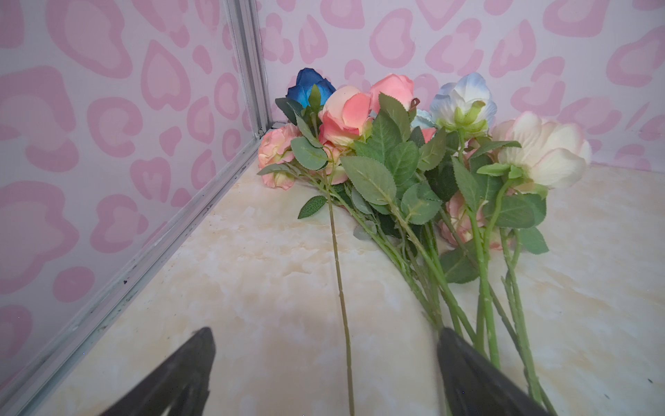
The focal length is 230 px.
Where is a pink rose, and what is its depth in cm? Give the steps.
Pixel: (396, 85)
Edges: (369, 95), (413, 90)
Apparent span = sqrt((413 - 369)^2 + (95 - 90)^2) = 44 px
Actual span: about 5.0 cm
Distance from the camera = focal length * actual span / apparent span = 230 * 5.0 / 44 = 26.1 cm
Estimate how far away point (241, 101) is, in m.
0.445
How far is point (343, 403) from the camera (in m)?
0.158
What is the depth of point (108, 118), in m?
0.245
